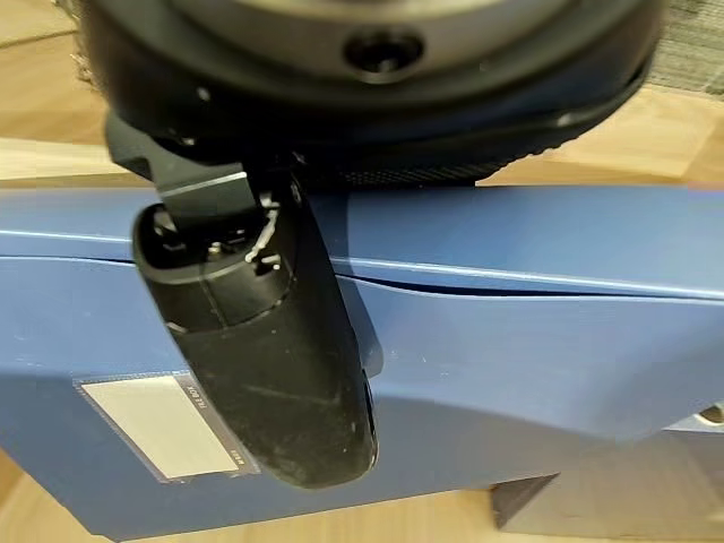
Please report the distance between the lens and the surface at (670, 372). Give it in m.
About 0.099 meters from the camera.
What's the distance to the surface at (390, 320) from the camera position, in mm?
Around 87 millimeters.
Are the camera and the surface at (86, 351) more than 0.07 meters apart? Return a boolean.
True
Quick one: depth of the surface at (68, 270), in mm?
Around 81 millimeters.
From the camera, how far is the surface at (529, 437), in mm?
123 millimeters, roughly.
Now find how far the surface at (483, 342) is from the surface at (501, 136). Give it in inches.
Straight line: 2.1 inches.
